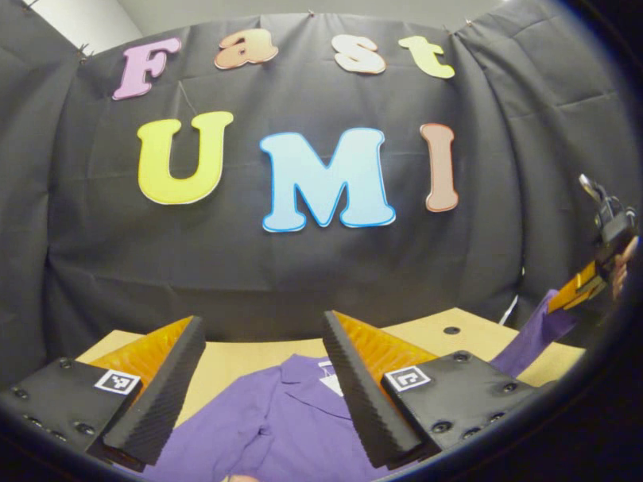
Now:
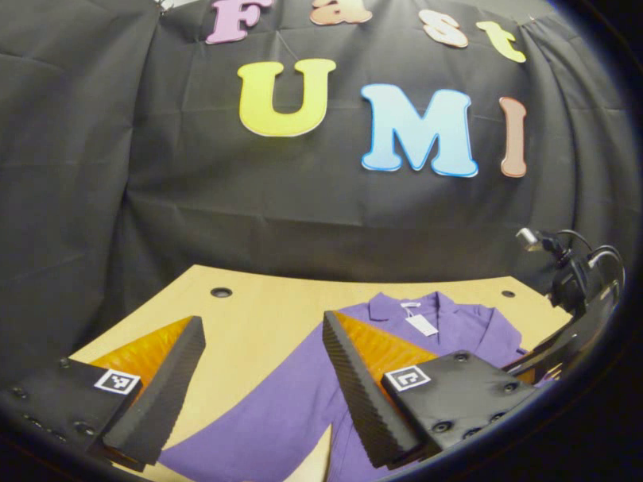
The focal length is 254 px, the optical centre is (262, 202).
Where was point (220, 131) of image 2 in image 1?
[123, 198]
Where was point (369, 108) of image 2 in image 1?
[268, 163]
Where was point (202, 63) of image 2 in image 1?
[107, 123]
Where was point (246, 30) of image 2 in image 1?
[151, 82]
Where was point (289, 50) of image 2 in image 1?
[189, 103]
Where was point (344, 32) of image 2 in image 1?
[247, 75]
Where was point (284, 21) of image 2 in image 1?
[188, 69]
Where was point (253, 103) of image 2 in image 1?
[150, 168]
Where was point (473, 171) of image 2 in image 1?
[389, 218]
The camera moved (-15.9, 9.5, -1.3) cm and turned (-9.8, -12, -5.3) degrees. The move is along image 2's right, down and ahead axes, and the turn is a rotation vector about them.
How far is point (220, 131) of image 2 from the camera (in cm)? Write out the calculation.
In image 1: (123, 198)
Lens distortion: too large to triangulate
Depth ~ 89.3 cm
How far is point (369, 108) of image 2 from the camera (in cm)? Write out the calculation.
In image 1: (268, 163)
Lens distortion: too large to triangulate
Depth ~ 73.3 cm
